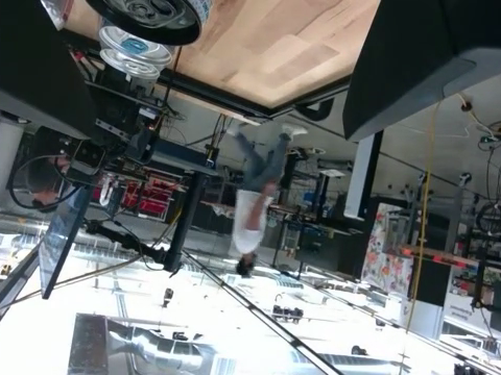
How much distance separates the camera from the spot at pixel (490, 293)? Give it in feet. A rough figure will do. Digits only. 9
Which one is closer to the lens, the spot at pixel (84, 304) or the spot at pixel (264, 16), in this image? spot at pixel (264, 16)
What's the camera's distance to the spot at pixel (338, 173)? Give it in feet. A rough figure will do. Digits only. 14
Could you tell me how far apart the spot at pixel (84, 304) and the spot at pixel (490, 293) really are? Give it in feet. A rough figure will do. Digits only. 15
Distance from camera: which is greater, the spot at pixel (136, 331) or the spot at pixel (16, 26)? spot at pixel (136, 331)
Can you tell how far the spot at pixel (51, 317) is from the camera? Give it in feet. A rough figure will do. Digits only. 13
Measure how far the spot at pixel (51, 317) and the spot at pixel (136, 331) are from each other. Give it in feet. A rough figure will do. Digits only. 3
